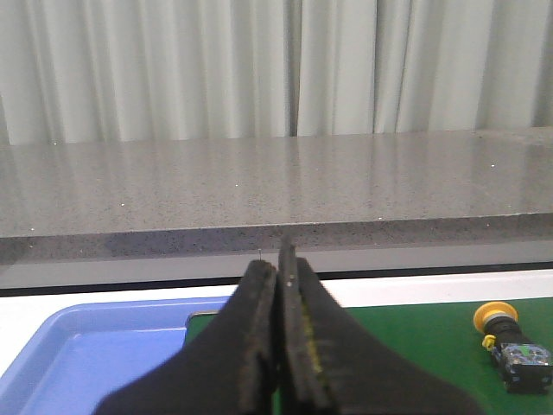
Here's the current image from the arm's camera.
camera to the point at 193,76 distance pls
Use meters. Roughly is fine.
1.12
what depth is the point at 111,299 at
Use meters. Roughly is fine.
0.58
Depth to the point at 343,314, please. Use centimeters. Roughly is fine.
8
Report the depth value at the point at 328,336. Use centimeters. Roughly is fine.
7
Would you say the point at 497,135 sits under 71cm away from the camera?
no
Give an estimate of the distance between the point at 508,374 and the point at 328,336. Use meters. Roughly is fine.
0.35
